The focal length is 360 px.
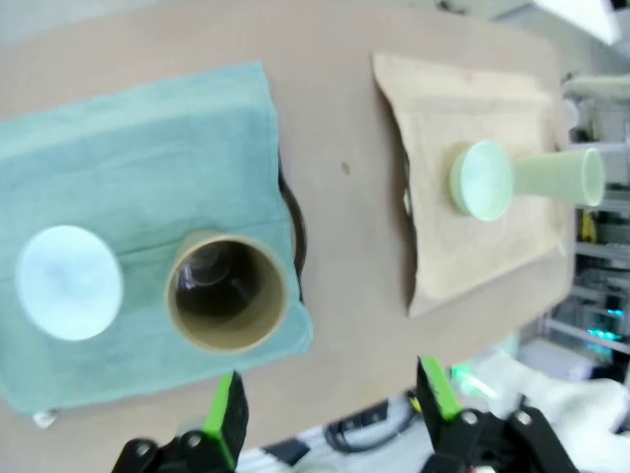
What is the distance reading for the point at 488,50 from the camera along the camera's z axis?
0.56 m

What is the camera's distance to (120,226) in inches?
13.12

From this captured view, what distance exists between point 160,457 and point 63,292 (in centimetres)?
30.2

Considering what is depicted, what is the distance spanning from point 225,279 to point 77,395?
228 millimetres

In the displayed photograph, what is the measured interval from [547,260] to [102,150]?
78.2 cm

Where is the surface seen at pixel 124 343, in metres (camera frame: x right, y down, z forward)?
(-0.211, 0.118, 0.350)

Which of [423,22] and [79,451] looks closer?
[79,451]

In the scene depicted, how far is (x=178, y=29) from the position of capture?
13.42 inches

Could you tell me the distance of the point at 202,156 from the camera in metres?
0.36

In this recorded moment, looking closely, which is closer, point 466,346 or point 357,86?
point 357,86

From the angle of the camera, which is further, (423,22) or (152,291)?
(423,22)

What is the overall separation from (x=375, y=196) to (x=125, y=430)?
46.5cm

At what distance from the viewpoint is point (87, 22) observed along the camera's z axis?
29.0 centimetres

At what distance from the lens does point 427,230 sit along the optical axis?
49.1 cm

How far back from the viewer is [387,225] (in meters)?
0.52

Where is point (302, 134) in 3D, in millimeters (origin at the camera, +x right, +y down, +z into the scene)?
(-15, -126, 434)

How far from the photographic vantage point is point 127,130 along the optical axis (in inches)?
12.67
